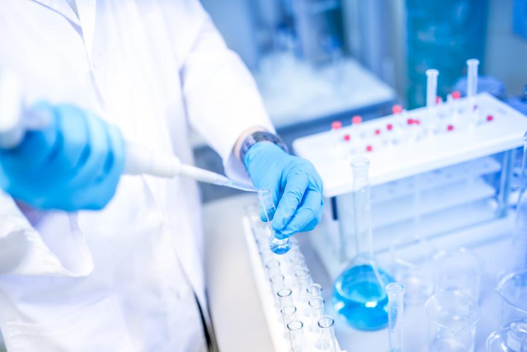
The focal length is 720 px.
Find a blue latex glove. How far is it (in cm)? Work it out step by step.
Pixel: (287, 187)
Edges: (260, 142), (311, 228)
Size in pixels = √((311 - 260)² + (228 - 142)²) = 100 px
True size ≈ 13.1 cm
Distance = focal length · true size / size in pixels = 720 · 13.1 / 100 = 94.3 cm
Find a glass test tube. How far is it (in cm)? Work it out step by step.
Pixel: (431, 98)
Edges: (430, 132), (432, 68)
Size in pixels = √((432 - 430)² + (132 - 68)²) = 64 px
True size ≈ 9.5 cm
Distance = focal length · true size / size in pixels = 720 · 9.5 / 64 = 106.9 cm
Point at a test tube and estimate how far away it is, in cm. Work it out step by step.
Pixel: (269, 216)
Edges: (262, 188), (281, 253)
Size in pixels = √((281 - 262)² + (253 - 188)²) = 68 px
True size ≈ 8.7 cm
Distance = focal length · true size / size in pixels = 720 · 8.7 / 68 = 92.1 cm
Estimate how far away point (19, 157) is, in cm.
71.7
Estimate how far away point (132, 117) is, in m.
1.014
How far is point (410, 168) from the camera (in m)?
0.993
